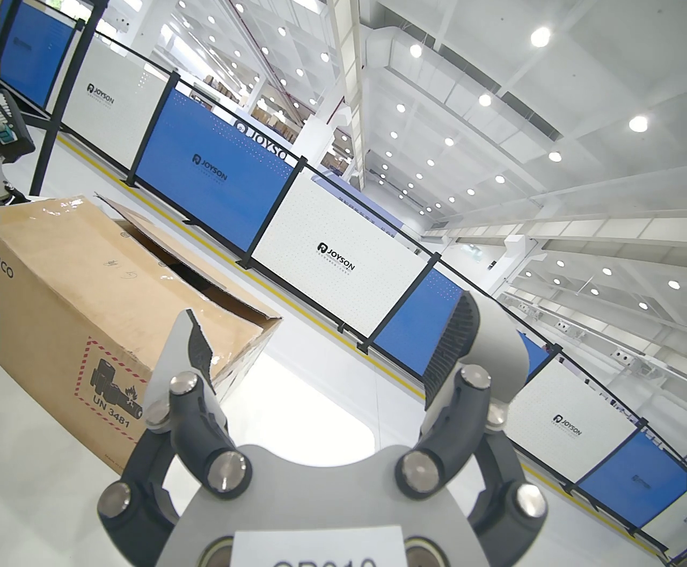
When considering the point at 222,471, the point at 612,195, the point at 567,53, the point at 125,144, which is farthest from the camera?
the point at 612,195

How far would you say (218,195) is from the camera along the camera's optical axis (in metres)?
2.488

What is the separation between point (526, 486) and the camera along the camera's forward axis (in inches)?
2.52

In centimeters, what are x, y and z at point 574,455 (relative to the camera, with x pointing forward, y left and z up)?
(262.2, -263.7, -185.0)

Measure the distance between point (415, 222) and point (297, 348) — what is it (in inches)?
274.75

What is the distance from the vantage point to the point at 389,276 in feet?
8.235

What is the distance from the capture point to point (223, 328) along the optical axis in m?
0.299

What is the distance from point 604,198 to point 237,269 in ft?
22.801

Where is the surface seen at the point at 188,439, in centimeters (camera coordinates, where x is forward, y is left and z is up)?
(6.6, 3.7, -4.0)

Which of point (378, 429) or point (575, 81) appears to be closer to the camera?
point (378, 429)

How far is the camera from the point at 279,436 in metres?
0.436

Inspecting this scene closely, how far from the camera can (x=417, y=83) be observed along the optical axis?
17.218 feet

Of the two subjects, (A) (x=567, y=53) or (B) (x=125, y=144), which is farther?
(A) (x=567, y=53)

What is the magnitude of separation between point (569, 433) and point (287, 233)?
3615 millimetres

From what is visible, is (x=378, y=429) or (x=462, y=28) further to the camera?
(x=462, y=28)

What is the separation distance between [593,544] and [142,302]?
3.735m

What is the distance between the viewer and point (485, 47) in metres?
3.881

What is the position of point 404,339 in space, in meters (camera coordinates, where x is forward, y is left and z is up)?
(2.630, -0.705, -0.565)

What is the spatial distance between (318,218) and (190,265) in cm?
220.8

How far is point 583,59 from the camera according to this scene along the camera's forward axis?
3116 millimetres

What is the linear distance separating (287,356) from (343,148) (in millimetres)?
7269

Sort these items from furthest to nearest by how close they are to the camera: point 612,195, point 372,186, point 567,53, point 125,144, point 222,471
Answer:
point 372,186 → point 612,195 → point 567,53 → point 125,144 → point 222,471

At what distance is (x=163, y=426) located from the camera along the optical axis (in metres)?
0.077
